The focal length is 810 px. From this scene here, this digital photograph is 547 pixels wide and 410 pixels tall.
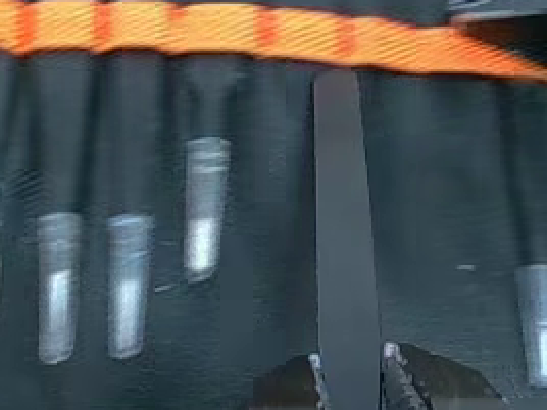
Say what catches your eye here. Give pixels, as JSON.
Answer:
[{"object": "orange band", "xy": [141, 25]}]

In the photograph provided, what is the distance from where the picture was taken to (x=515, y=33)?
16.5 cm

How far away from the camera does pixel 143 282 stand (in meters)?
0.145

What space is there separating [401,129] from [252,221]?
3.6 centimetres

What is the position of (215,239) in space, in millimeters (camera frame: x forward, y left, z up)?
(150, 11, -7)

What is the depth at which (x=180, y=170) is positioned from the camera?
0.156 meters

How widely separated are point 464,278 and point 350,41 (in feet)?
0.173

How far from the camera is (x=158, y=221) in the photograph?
0.150 metres

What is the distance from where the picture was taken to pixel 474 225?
15.8cm

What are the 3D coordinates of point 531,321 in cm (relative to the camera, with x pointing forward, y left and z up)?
(15.2, -4.9, -2.2)

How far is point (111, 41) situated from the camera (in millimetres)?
159

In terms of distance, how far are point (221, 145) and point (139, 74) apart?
0.068 ft

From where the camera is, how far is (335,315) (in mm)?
106

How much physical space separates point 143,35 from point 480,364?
9.0cm

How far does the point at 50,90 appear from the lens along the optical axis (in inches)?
6.07
